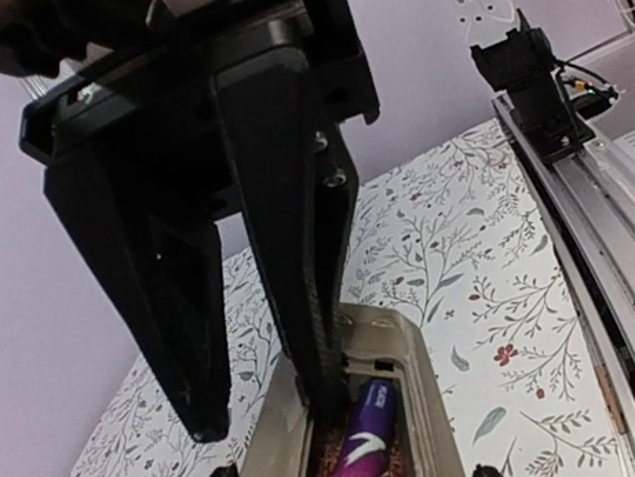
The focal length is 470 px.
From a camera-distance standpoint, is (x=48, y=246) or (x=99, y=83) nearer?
(x=99, y=83)

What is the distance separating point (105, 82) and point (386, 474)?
0.12 metres

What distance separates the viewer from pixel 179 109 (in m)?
0.11

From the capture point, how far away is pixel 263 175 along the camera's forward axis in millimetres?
97

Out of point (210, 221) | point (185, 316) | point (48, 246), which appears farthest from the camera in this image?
point (48, 246)

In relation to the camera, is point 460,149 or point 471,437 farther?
point 460,149

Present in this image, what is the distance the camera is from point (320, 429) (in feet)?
0.32

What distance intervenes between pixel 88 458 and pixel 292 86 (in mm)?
695

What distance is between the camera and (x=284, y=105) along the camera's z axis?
0.10 m

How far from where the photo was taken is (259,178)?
0.10 m

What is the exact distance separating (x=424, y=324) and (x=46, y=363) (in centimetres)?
61.4

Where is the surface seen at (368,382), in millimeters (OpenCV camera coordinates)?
(13, 37, 115)

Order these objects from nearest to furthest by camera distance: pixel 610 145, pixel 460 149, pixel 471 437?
pixel 471 437 → pixel 610 145 → pixel 460 149

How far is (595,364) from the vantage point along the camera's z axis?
25.1cm

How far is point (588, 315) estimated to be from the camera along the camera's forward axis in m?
0.29

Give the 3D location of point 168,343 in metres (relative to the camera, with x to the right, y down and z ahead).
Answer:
(-0.035, 0.024, 0.103)

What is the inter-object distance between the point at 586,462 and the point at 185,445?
40.6cm

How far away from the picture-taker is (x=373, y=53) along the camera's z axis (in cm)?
72.6

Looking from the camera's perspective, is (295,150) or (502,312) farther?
(502,312)

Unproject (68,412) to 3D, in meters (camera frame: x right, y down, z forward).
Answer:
(-0.407, 0.275, 0.653)

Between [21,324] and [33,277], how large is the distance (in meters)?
0.09

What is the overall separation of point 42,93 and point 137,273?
98.2 centimetres

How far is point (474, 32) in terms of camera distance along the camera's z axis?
45.2cm
